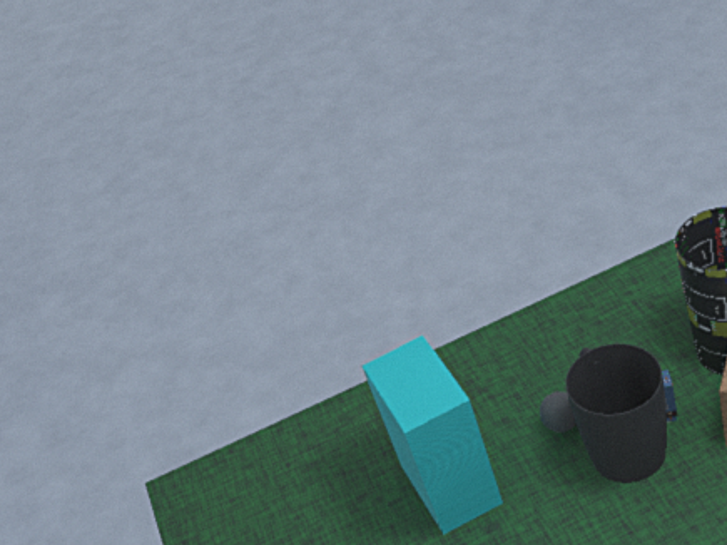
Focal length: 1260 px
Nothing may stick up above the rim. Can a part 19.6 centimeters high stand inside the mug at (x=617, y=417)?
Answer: Nope
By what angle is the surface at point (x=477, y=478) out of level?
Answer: 90°
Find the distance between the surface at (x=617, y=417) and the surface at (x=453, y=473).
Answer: 15.8 centimeters
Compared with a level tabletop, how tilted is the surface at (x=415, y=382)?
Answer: 0°
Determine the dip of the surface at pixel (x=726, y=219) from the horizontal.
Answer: 88°
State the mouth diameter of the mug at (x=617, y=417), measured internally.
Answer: 8.4 centimeters
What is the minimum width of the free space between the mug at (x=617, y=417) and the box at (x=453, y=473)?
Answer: 8.6 centimeters
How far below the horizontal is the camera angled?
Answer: 40°
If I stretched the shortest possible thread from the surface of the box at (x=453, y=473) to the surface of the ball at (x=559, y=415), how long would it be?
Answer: 7.5 centimeters
